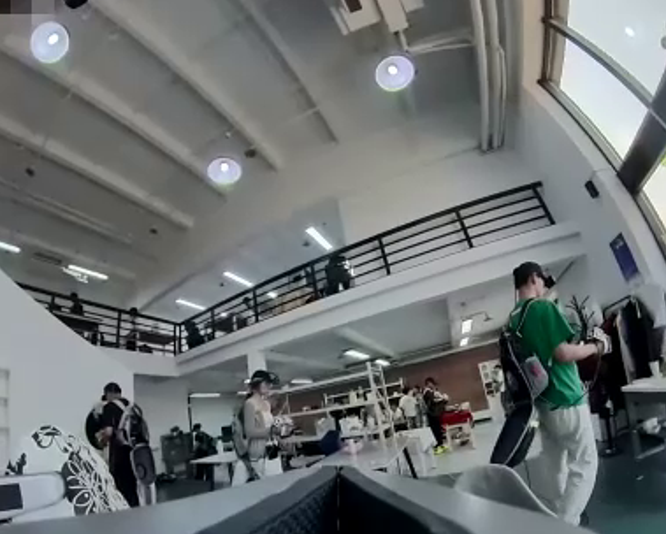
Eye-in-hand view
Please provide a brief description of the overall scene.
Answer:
The photo shows a spacious indoor area with a high ceiling, round hanging lights and an upper level bordered by a dark railing. Several people are standing on the lower level, some of them wearing headgear and backpacks, among tables and shelving. Large windows are visible at the upper right.
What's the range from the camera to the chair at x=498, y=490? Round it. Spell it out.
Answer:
sixty-seven centimetres
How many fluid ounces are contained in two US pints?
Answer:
32 US fluid ounces
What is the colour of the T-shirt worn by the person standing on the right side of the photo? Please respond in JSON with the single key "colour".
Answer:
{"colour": "green"}
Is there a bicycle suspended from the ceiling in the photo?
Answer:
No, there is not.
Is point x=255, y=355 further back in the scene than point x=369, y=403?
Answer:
yep
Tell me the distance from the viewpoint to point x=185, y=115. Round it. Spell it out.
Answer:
four hundred sixty-three centimetres
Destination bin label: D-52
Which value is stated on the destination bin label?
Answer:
D-52
